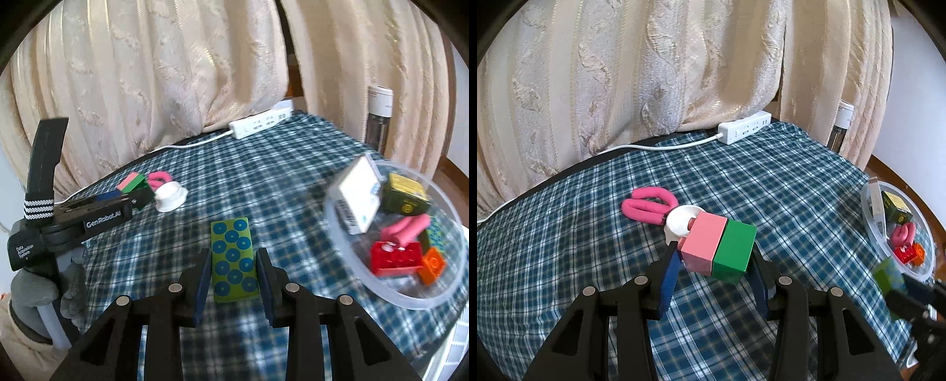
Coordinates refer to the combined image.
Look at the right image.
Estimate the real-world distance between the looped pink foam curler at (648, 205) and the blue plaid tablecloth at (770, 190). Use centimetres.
Straight line: 18.5 cm.
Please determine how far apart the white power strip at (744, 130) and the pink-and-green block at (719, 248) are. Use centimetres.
About 36.1 cm, straight-line.
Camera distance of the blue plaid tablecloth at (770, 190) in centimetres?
That's 27.9 cm.
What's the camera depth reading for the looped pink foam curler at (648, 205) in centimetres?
I'd say 23.5 cm.
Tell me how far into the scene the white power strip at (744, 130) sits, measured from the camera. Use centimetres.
That's 40.0 cm.
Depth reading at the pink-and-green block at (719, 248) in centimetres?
10.1 cm or so.
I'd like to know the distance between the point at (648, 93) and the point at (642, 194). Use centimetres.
Best guess: 19.9 cm.
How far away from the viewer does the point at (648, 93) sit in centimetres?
Depth: 28.6 cm.
